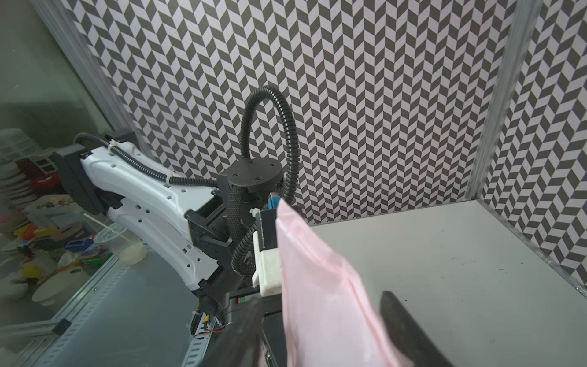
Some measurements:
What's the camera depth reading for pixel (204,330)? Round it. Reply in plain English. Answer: It's about 47 cm away.
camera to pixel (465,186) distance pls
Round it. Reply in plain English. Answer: Somewhere near 68 cm.
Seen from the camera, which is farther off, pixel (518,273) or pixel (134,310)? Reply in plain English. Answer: Pixel (134,310) is deeper.
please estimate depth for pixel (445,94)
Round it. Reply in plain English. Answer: It's about 53 cm away.
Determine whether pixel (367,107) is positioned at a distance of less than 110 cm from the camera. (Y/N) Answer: Y
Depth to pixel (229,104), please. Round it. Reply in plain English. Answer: The camera is 55 cm from pixel (229,104).
